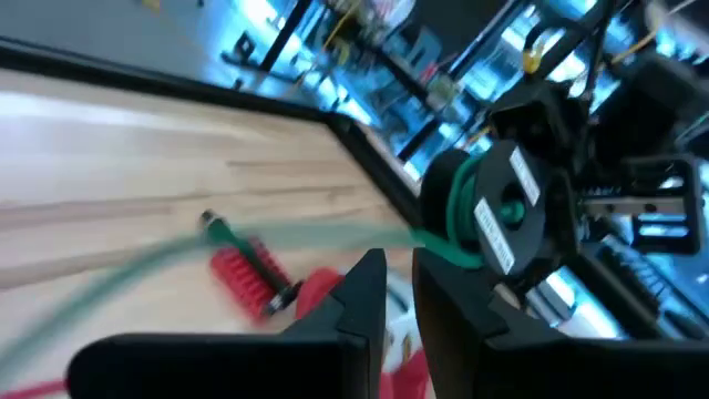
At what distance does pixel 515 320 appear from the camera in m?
0.06

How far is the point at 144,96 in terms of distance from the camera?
0.38 metres

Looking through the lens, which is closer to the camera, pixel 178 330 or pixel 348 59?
pixel 178 330

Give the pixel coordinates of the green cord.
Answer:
[322,235]

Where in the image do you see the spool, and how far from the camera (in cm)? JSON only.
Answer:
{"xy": [499, 205], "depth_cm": 17.4}

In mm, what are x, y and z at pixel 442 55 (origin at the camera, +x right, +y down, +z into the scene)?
(731, -1269, 3079)

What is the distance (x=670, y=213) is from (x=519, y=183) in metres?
0.09

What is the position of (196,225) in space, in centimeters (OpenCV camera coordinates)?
(-13.7, 1.9, 30.5)

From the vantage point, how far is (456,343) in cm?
6.6

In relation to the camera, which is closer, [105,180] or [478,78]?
[105,180]

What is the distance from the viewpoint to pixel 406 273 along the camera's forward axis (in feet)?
1.55

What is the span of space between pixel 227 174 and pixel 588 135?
1.084 feet

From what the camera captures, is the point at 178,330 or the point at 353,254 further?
the point at 353,254

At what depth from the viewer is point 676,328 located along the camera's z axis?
0.73m

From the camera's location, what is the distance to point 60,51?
0.32 metres

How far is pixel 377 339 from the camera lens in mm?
71

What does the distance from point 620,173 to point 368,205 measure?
35.7 cm

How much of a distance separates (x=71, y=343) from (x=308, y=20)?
3.51m

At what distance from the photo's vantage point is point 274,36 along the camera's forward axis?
3620 millimetres
